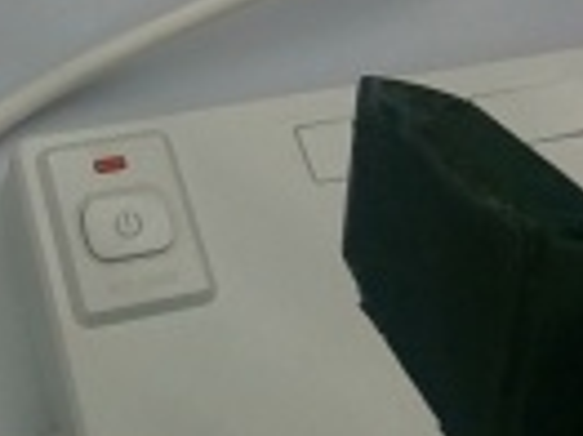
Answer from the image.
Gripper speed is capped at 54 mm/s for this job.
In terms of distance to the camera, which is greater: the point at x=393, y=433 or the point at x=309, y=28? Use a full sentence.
Between the point at x=309, y=28 and the point at x=393, y=433, the one that lies farther from the camera is the point at x=309, y=28.
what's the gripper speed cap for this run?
The gripper speed is capped at 54 mm/s.
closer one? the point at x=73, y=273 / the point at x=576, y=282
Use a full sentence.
Of the point at x=73, y=273 and the point at x=576, y=282, the shallower in depth is the point at x=576, y=282.
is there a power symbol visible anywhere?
yes, on the button
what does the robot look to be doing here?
It looks to be reaching toward a white switched unit, maybe to press its button.
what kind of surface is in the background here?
plain pale grey surface
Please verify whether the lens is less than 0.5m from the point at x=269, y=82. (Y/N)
Y.
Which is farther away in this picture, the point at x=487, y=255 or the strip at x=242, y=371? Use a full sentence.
When the point at x=487, y=255 and the strip at x=242, y=371 are compared by camera distance, the farther is the strip at x=242, y=371.
